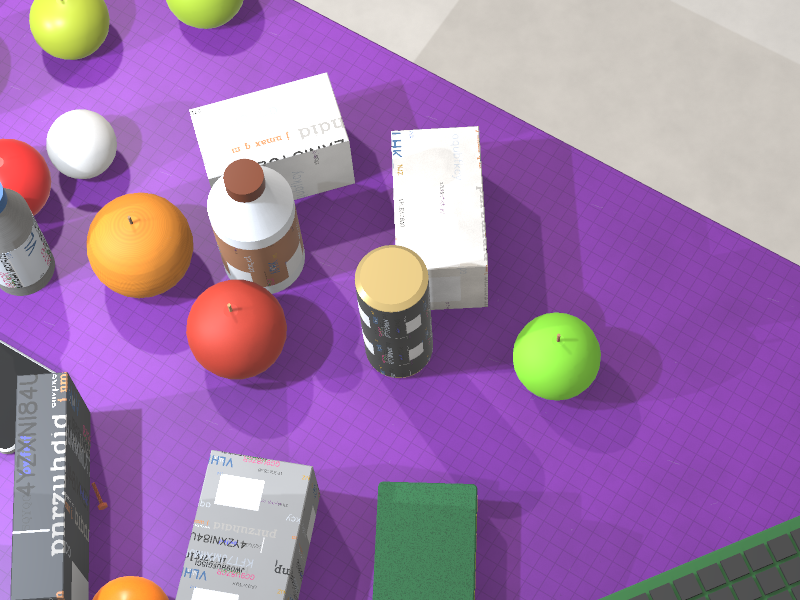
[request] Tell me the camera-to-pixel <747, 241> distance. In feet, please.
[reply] 4.7 ft.
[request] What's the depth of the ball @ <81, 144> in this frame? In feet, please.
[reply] 4.7 ft from the camera.
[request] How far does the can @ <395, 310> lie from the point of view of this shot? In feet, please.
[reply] About 4.2 ft from the camera.
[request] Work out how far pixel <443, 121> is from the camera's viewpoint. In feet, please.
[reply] Depth: 4.8 ft.
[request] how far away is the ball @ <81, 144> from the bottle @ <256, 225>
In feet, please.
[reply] My estimate is 0.6 ft.
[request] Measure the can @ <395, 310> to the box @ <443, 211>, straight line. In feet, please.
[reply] About 0.4 ft, straight-line.
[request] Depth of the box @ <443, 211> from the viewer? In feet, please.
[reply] I'd estimate 4.5 ft.
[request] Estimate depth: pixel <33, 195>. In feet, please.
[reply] It's about 4.6 ft away.
